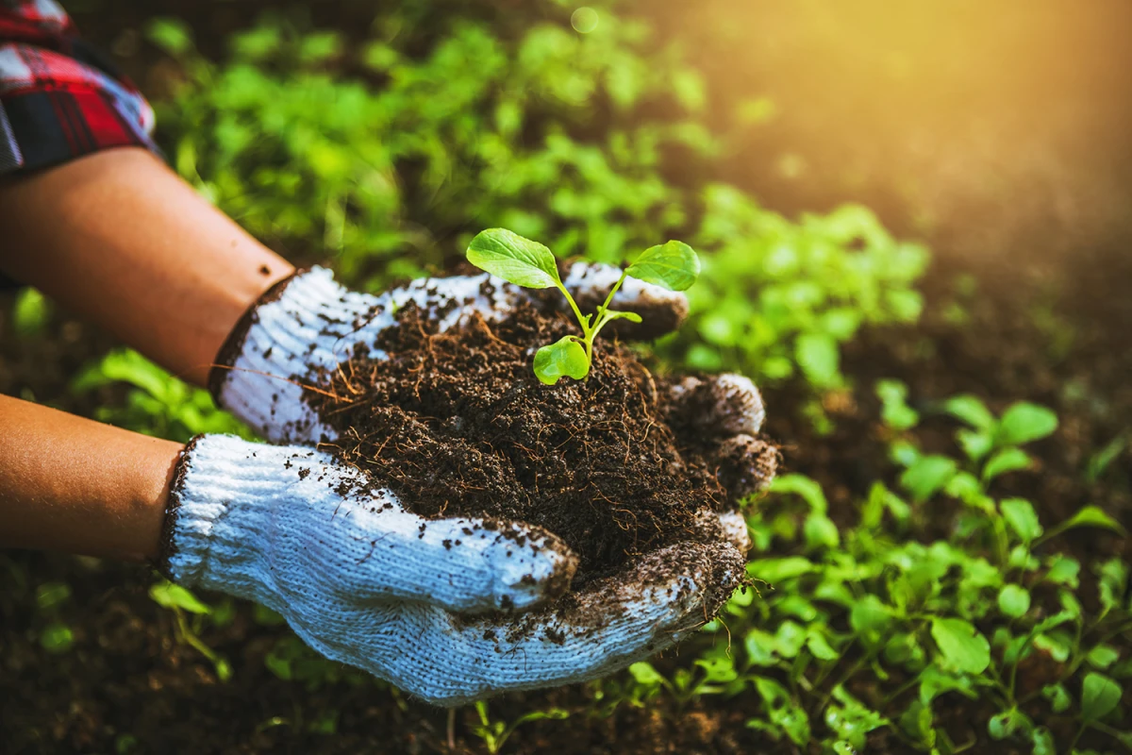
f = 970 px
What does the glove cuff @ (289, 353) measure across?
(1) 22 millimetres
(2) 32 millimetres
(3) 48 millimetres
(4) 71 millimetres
4
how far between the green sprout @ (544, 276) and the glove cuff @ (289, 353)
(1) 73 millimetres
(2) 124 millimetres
2
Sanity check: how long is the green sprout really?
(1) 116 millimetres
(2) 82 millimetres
2
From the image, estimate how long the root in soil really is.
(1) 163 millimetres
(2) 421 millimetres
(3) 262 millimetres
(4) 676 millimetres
1
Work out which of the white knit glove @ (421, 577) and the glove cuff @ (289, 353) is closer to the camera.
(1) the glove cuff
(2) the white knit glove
2
